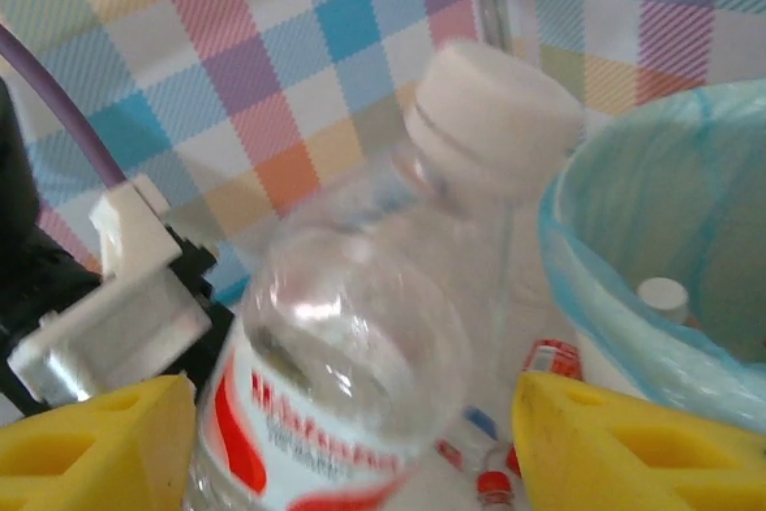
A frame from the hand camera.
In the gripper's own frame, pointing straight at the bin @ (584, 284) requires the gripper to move down.
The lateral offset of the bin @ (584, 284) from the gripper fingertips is 12.9 centimetres right.
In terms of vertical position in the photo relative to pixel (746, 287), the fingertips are further down.
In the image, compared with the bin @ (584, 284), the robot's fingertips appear lower.
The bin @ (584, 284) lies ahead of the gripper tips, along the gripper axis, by 16.2 centimetres.
